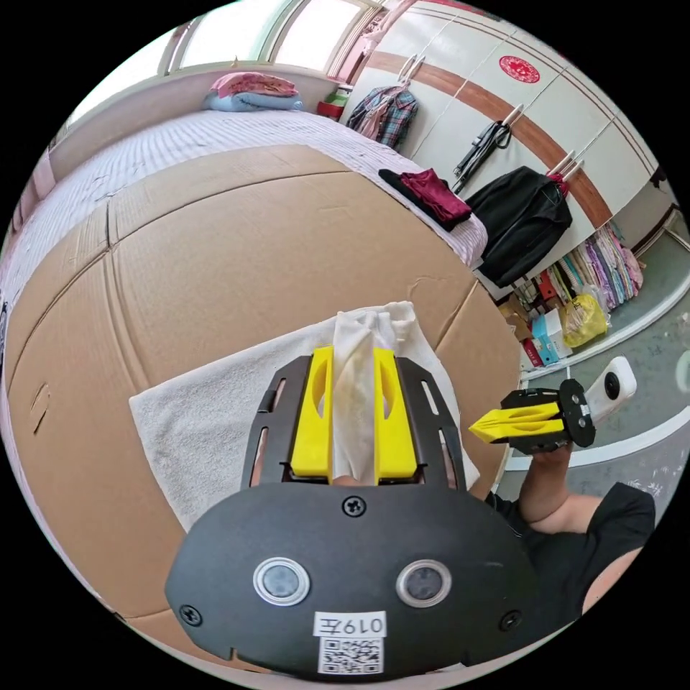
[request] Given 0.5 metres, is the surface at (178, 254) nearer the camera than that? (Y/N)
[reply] Y
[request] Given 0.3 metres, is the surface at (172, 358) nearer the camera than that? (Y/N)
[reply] Y
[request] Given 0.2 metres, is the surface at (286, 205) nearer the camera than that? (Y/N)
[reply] N
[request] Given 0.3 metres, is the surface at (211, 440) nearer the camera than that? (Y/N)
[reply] Y
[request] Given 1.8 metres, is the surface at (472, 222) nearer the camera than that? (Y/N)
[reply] Y
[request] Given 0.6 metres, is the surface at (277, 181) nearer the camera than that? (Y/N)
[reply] Y
